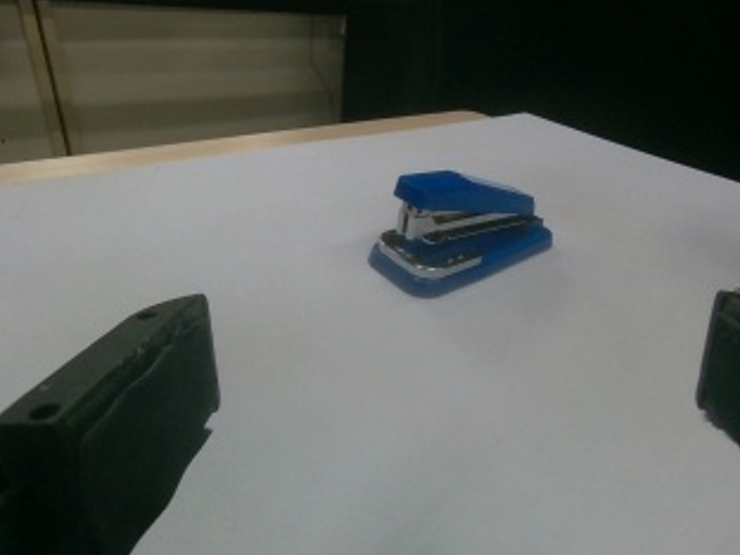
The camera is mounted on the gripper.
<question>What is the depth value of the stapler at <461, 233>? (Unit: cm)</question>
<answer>31.1 cm or so.</answer>
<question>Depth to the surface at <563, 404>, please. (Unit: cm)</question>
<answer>It's about 23.1 cm away.</answer>
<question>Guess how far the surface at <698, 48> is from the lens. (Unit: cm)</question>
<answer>The camera is 82.0 cm from the surface at <698, 48>.</answer>
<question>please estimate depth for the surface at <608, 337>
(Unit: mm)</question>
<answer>It's about 277 mm away.</answer>
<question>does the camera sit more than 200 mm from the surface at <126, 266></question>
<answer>Yes.</answer>
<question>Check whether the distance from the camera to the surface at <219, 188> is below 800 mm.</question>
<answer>Yes.</answer>
